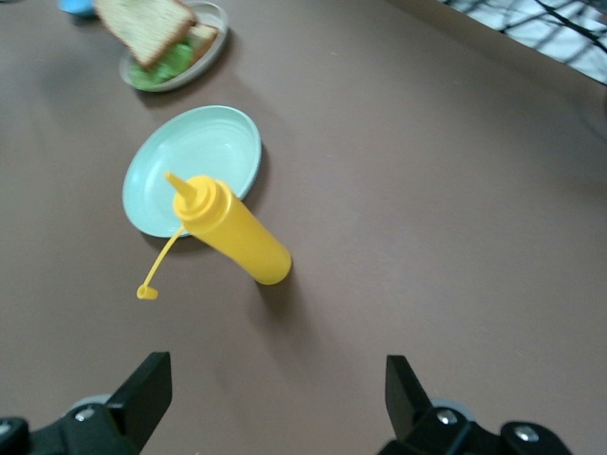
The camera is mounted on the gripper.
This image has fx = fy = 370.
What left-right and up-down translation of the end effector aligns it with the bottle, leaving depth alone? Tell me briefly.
Jog 6.1 centimeters to the left and 6.2 centimeters up.

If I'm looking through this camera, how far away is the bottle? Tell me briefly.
Close to 27.0 centimeters.

